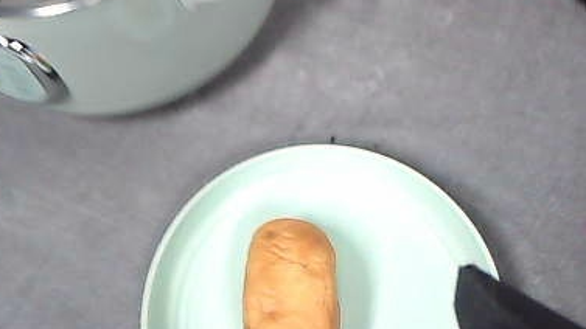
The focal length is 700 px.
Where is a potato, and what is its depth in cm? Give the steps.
Location: (288, 298)
Endpoints: (244, 302), (336, 302)
Size in pixels = 336 - 244 = 92 px
Actual size ~ 4.8 cm
Distance from the camera = focal length * actual size / size in pixels = 700 * 4.8 / 92 = 36.5 cm
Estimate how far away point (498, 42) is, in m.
0.467
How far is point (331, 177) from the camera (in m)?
0.434
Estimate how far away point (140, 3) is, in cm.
39.7
